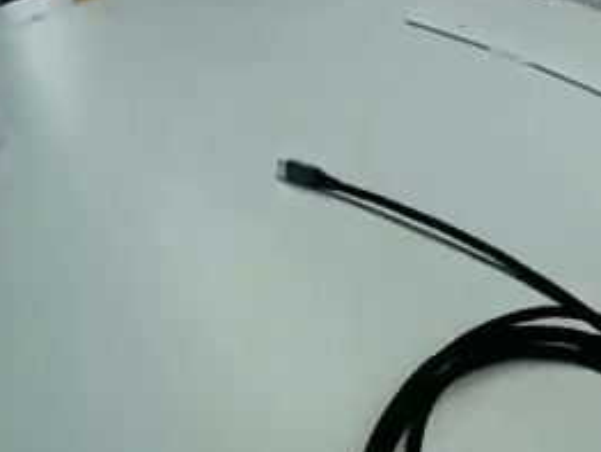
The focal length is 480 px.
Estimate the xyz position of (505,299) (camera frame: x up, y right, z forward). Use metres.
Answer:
(-0.029, 0.083, 0.182)

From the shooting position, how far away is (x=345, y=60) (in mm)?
424

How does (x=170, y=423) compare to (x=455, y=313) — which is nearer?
(x=170, y=423)

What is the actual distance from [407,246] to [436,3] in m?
0.610

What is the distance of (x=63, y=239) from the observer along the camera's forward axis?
0.759 ft

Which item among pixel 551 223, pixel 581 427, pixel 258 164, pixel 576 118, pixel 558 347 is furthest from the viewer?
pixel 576 118

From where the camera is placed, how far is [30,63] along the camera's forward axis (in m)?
0.554

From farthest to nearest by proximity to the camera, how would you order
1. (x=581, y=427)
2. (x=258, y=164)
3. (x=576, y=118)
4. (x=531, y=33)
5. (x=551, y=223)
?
1. (x=531, y=33)
2. (x=576, y=118)
3. (x=258, y=164)
4. (x=551, y=223)
5. (x=581, y=427)

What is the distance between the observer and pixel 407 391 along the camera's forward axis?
0.142m

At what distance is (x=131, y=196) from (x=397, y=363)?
0.568ft

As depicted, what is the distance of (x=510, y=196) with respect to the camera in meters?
0.242

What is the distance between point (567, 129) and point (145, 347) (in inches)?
12.26

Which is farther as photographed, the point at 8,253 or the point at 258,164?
the point at 258,164

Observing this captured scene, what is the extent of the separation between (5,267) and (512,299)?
9.55 inches

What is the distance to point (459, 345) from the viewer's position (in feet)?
0.512

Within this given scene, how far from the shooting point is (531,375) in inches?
5.97

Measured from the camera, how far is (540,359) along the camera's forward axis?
0.157m

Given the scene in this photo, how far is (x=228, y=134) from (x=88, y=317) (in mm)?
160

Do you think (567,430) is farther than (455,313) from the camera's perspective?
No

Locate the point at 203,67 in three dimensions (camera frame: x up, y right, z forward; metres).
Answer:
(0.148, -0.093, 0.430)

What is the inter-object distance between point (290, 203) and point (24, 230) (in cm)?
15.2

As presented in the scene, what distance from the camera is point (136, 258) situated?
0.705 feet

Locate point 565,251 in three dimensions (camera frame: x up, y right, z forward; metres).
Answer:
(-0.009, 0.124, 0.204)
